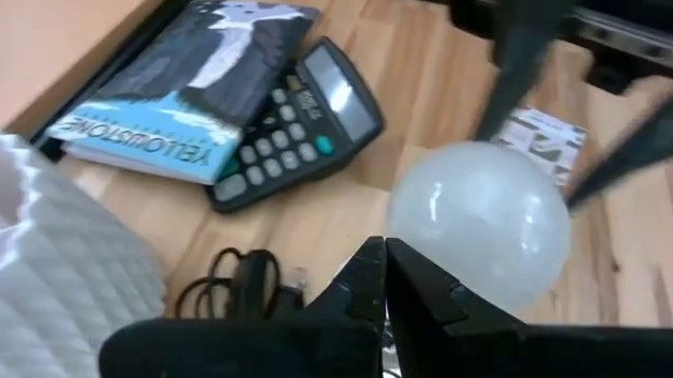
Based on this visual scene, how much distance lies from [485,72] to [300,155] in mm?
215

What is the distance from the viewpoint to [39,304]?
0.425 feet

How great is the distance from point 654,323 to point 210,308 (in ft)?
0.944

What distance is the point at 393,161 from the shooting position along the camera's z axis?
0.942 ft

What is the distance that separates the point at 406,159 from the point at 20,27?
17.20 inches

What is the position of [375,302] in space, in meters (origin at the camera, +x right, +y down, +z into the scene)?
(0.007, 0.021, 0.064)

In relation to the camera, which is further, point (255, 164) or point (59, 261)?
point (255, 164)

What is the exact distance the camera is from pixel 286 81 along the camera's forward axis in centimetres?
29.6

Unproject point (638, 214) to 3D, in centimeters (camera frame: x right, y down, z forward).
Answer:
(23.3, 2.0, 26.1)

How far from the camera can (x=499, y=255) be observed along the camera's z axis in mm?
107

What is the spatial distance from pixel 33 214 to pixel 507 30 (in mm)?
196

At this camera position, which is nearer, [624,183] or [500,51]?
[500,51]

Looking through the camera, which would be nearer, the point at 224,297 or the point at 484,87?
the point at 224,297

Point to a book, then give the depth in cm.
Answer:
(178, 88), 29.3 cm

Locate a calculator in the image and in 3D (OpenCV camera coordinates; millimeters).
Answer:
(287, 123), at (-38, -51, 274)

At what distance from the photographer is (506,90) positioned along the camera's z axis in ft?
0.447

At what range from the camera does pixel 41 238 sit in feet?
0.419

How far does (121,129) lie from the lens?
26.6cm

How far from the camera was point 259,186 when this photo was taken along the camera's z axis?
9.91 inches
